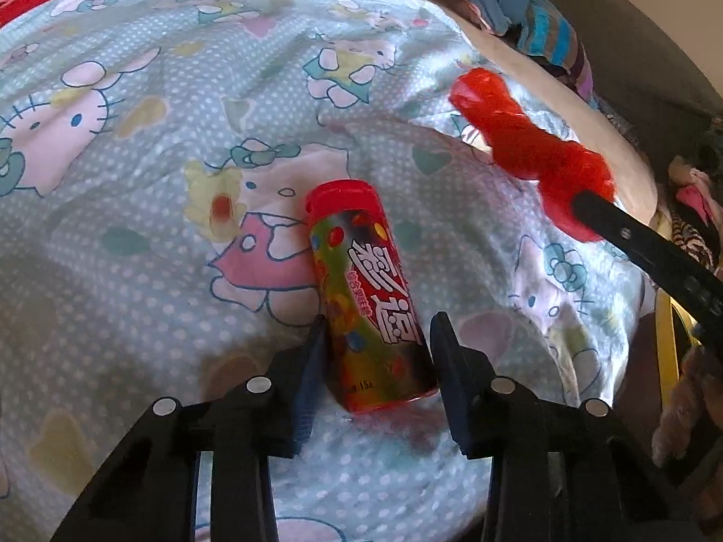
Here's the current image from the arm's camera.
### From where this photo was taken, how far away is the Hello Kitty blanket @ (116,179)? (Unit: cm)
Its depth is about 10.8cm.

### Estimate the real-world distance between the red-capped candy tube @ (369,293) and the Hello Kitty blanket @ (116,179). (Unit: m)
Close to 0.124m.

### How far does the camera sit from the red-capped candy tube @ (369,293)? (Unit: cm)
About 10.7cm from the camera.

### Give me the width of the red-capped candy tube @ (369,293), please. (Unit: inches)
Just about 1.2in.

